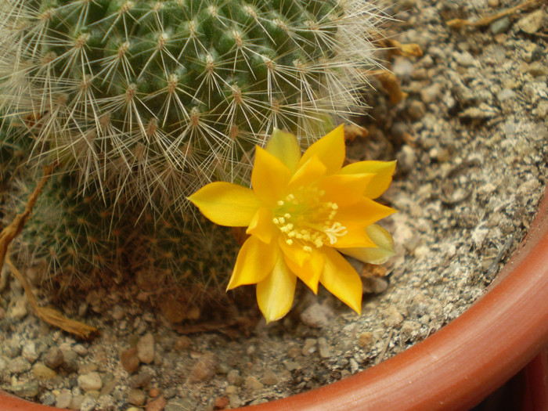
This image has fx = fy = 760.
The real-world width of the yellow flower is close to 31 mm.
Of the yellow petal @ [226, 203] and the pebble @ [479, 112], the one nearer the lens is the yellow petal.
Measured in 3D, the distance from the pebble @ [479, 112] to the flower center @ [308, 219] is 48 mm.
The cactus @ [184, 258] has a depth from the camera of 141 mm.
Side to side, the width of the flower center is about 12 mm.
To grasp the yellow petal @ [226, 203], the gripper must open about 7 mm.
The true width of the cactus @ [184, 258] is 20 mm.
